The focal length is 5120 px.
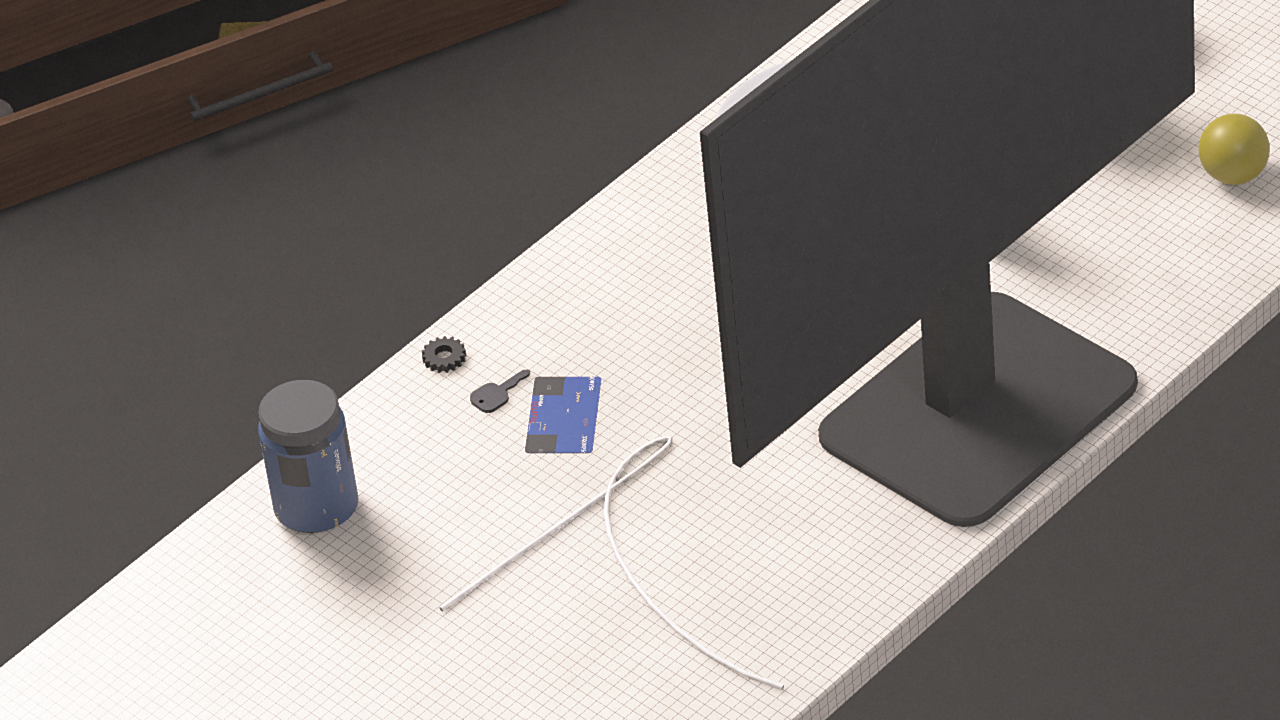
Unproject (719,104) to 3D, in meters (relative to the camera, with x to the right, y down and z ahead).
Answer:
(0.067, -0.216, 4.322)

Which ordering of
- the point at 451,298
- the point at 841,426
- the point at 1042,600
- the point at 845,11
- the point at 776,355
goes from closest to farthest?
the point at 776,355 < the point at 841,426 < the point at 845,11 < the point at 1042,600 < the point at 451,298

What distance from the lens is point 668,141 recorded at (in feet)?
14.09

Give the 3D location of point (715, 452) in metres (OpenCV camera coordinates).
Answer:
(0.059, 0.073, 4.024)

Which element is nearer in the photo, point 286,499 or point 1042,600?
point 286,499

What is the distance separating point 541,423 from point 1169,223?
54.5 centimetres

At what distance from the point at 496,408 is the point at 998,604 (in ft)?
3.76

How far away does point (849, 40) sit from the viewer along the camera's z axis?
3649 mm

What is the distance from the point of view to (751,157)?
11.881 feet

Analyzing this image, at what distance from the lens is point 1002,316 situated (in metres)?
4.09

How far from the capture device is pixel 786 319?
3.75 meters

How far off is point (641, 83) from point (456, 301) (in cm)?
39.2

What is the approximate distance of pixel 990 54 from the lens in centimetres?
380.0

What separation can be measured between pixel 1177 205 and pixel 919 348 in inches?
10.62

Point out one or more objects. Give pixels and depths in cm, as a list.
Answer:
- card (563, 414): 406.8 cm

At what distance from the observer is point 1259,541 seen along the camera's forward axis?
5136 millimetres

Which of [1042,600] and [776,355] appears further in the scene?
[1042,600]

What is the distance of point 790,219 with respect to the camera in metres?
3.70
